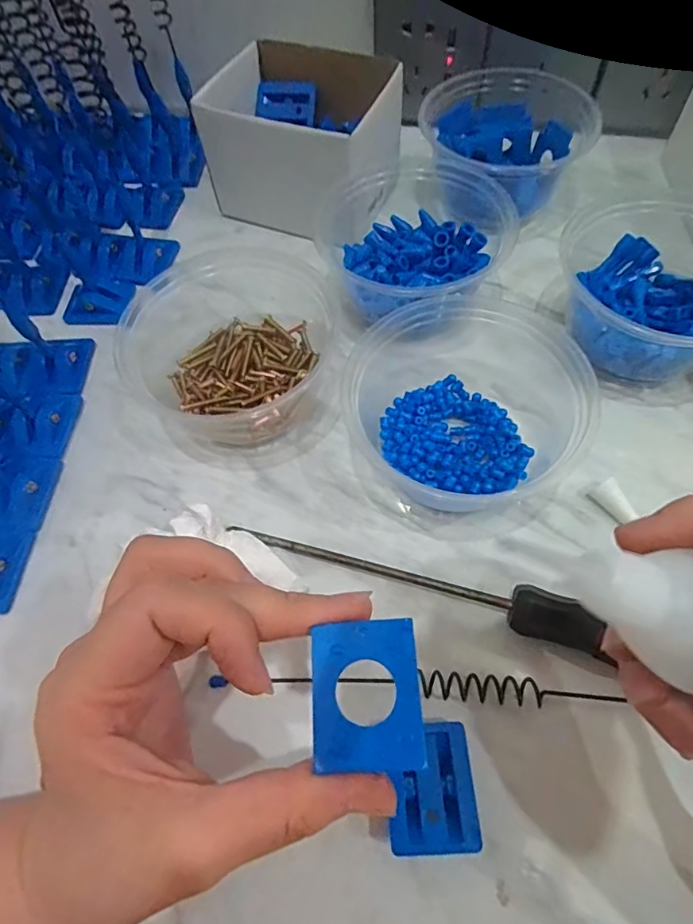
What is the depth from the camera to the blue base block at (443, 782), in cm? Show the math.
Edges: (436, 722), (435, 856)
Physical size across the view ≈ 5.5 cm
Apparent size = √((436 - 435)² + (856 - 722)²) = 134 px
Focal length ≈ 510 px
Depth = focal length · physical size / apparent size = 510 · 5.5 / 134 = 20.9 cm
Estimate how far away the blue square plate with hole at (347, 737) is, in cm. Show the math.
Edges: (368, 620), (368, 773)
Physical size across the view ≈ 4.6 cm
Apparent size = 773 - 620 = 153 px
Depth = focal length · physical size / apparent size = 510 · 4.6 / 153 = 15.3 cm
